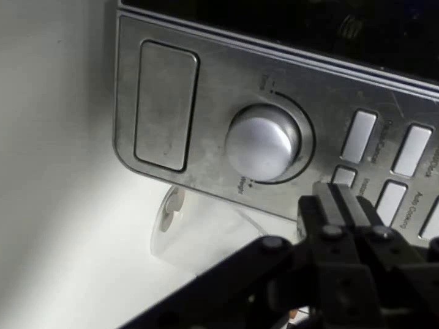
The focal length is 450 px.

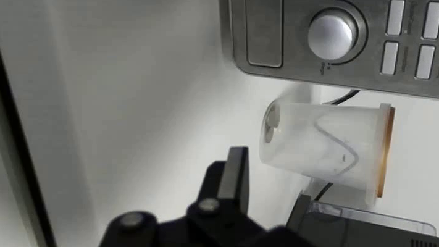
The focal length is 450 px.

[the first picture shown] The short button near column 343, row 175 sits 181 millimetres from the camera.
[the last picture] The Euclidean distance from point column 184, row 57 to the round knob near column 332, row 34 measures 92 millimetres.
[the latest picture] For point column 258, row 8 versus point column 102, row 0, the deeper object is point column 258, row 8.
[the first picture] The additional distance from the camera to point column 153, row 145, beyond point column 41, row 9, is 40 millimetres.
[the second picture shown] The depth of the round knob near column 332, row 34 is 263 millimetres.
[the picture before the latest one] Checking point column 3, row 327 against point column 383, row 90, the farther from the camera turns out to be point column 3, row 327.
